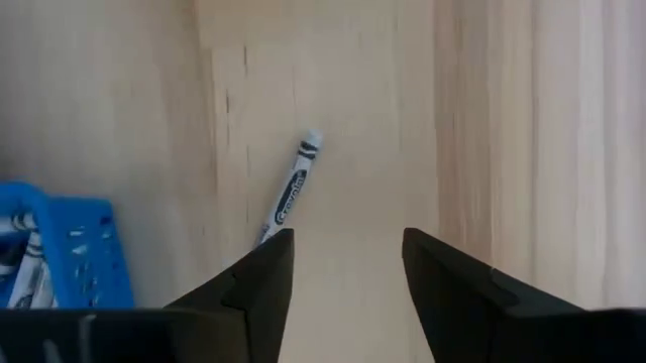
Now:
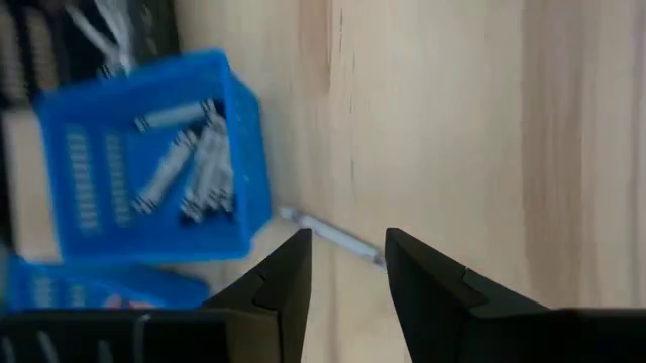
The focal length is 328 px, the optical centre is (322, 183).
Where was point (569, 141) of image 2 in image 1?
[482, 240]
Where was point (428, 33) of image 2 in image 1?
[336, 116]
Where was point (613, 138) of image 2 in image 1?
[517, 237]
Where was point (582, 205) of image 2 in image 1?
hidden
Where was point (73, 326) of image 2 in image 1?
on the gripper
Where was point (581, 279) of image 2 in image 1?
out of view
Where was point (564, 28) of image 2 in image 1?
[474, 124]
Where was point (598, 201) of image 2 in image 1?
hidden
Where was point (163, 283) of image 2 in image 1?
out of view
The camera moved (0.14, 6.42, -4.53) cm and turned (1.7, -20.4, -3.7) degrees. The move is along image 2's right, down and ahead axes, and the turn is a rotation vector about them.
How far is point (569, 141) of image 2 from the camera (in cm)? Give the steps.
In image 1: (482, 240)
Lens distortion: small
Corrected for the turn = (482, 240) rotated by (-1.7, 20.4, 3.7) degrees = (662, 287)
Parallax in y = 287 - 141 = 146 px
Pixels from centre = 287 - 183 = 104 px
Depth = (focal length * move down - pixels from centre * move ahead) / parallax = (328 * 6.42 - 104 * (-4.53)) / 146 = (2105.76 - (-471.12)) / 146 = 2576.88 / 146 = 17.6 cm
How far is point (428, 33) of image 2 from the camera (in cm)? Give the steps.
In image 1: (336, 116)
Lens distortion: small
Corrected for the turn = (336, 116) rotated by (-1.7, 20.4, 3.7) degrees = (464, 126)
Parallax in y = 126 - 33 = 93 px
Pixels from centre = 126 - 183 = -57 px
Depth = (focal length * move down - pixels from centre * move ahead) / parallax = (328 * 6.42 - (-57) * (-4.53)) / 93 = (2105.76 - 258.21) / 93 = 1847.55 / 93 = 19.9 cm
